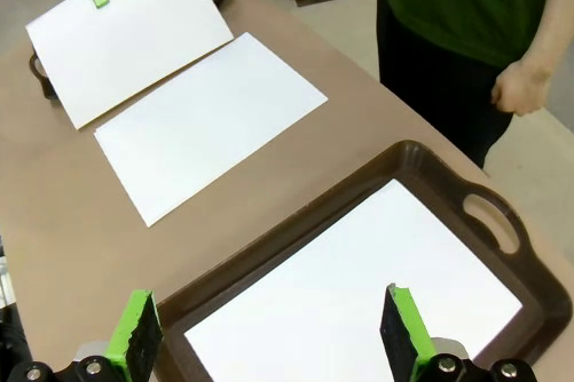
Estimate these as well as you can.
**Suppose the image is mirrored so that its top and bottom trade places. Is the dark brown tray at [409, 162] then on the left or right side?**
right

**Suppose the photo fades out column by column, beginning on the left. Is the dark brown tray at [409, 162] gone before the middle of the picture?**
no

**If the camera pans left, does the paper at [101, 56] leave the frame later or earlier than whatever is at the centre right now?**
later

